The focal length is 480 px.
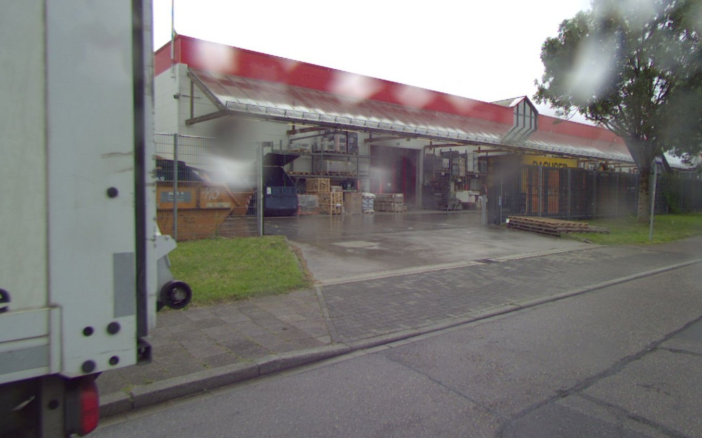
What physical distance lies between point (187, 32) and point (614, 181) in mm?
27573

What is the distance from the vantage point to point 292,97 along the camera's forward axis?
26.3 metres

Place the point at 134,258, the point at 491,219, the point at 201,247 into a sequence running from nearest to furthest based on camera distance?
1. the point at 134,258
2. the point at 201,247
3. the point at 491,219

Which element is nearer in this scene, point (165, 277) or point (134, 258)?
point (165, 277)

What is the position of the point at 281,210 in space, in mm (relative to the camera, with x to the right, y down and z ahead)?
(-3359, -393, 23546)

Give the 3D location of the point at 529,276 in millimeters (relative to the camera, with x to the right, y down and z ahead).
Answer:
(3316, 1030, 8778)

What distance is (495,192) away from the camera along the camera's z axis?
18.7 metres

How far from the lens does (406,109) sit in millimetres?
33342

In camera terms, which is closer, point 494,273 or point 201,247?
point 494,273

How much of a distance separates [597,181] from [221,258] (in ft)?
68.2

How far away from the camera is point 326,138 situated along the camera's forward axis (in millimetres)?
28774

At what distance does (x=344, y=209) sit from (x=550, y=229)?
1299 centimetres

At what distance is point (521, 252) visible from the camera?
37.1 ft

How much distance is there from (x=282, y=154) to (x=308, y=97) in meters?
4.11

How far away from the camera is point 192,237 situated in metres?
12.1

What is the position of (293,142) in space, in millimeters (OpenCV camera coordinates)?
(-3442, -4499, 29076)

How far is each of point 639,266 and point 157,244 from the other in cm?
1035

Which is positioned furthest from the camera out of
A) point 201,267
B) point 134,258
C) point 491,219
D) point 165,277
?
point 491,219

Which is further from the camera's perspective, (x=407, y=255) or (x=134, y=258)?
(x=407, y=255)

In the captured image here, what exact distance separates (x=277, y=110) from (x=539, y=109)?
32.2m

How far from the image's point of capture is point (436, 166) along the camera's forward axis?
115 ft

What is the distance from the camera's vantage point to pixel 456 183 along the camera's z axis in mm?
37983

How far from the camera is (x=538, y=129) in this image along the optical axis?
151 feet
